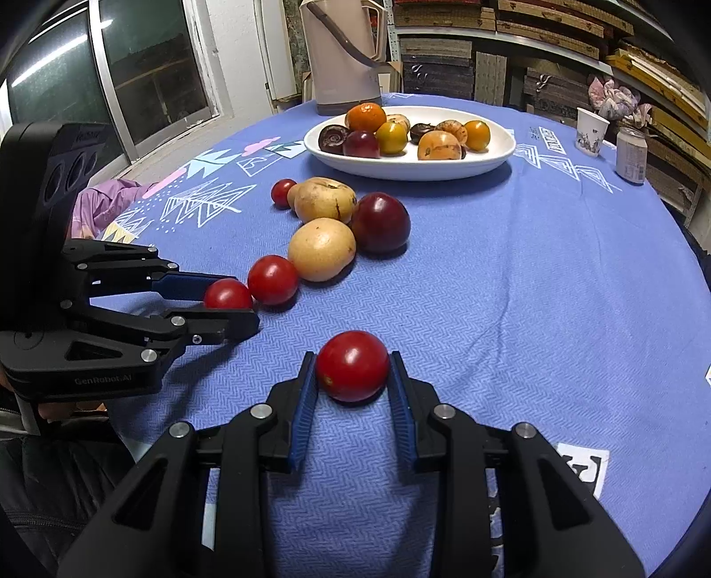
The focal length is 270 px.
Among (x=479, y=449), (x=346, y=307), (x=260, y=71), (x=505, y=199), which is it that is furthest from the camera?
(x=260, y=71)

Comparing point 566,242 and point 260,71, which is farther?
point 260,71

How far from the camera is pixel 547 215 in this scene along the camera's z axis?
196 millimetres

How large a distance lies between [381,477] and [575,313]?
0.147 meters

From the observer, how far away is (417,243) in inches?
7.40

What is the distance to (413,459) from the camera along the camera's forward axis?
0.064m

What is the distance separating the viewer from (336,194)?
0.607 feet

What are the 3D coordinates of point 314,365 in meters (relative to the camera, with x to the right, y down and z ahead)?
(-0.015, 0.031, 0.113)

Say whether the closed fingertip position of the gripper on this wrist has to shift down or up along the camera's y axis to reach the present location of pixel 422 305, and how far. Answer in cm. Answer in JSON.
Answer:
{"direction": "up", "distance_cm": 2.9}

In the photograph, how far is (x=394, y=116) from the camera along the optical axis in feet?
0.986

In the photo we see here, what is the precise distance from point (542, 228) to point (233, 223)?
28.3cm

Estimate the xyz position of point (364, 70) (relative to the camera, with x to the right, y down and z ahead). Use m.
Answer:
(0.029, -0.478, 0.441)

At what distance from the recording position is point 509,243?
17.8cm

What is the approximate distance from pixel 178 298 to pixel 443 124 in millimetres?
308

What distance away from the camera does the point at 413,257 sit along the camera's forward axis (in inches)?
7.06

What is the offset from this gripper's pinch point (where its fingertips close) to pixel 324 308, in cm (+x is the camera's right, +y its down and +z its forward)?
(-1.7, -2.7, 3.0)

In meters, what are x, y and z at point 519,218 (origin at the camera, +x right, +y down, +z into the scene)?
(0.146, -0.065, 0.198)

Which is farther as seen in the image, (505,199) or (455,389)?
(505,199)

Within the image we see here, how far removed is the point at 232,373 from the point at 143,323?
0.057 metres

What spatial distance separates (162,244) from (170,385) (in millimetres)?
187

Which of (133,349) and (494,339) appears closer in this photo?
(133,349)

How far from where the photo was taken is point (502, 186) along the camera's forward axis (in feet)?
0.772

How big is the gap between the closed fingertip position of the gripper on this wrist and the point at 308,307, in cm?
5.0

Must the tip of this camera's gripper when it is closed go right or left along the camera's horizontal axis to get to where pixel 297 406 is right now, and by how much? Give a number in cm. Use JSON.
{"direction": "left", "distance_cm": 1.9}

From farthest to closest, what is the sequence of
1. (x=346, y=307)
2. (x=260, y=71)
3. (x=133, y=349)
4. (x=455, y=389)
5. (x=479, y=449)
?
(x=260, y=71), (x=346, y=307), (x=455, y=389), (x=133, y=349), (x=479, y=449)

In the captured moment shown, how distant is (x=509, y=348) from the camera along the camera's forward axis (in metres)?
0.124

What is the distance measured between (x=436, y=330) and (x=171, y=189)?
45.4cm
